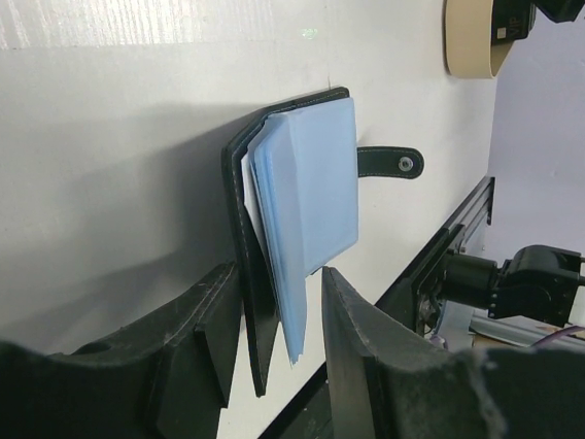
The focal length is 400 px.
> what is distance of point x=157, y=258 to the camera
It's about 16 centimetres away.
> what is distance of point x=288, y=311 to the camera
It's about 16 centimetres away.
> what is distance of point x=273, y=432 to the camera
It's about 26 centimetres away.
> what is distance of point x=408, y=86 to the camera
It's about 34 centimetres away.
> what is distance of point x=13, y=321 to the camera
It's about 12 centimetres away.
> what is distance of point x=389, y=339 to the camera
It's about 8 centimetres away.
